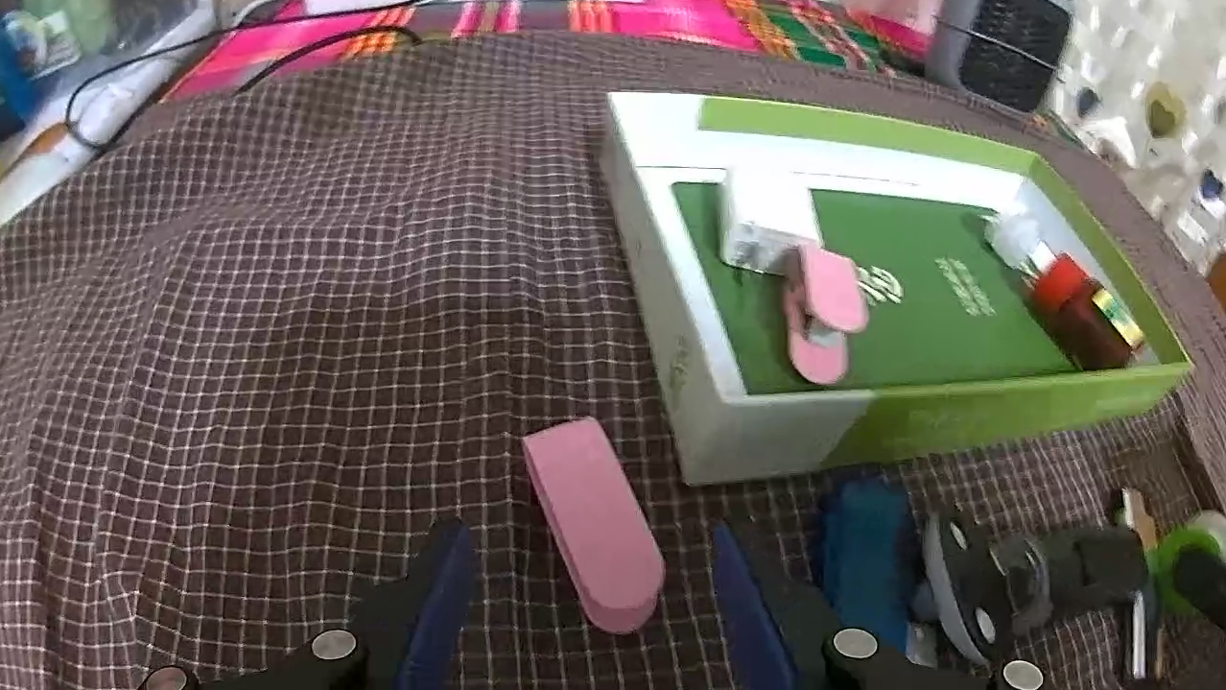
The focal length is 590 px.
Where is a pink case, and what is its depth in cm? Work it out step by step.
Pixel: (587, 497)
Edges: (557, 543), (639, 508)
Apparent span = √((639 - 557)² + (543 - 508)²) = 89 px
Actual span ≈ 2.0 cm
Distance = focal length · actual span / apparent span = 590 · 2.0 / 89 = 13.3 cm
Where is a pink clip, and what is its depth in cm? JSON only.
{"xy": [821, 298], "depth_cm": 15.6}
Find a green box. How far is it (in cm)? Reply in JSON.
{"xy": [950, 363], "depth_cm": 18.2}
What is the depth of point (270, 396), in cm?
15.4
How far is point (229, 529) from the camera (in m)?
0.130
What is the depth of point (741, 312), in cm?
18.4
